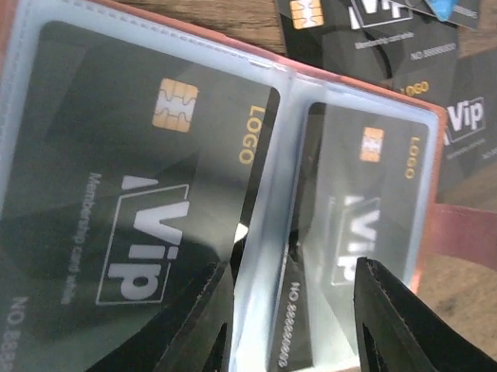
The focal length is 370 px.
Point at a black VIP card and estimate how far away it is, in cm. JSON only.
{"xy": [127, 191], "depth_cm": 8.4}
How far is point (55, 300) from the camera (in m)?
0.08
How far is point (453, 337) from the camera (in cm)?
5.7
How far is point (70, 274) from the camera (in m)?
0.08
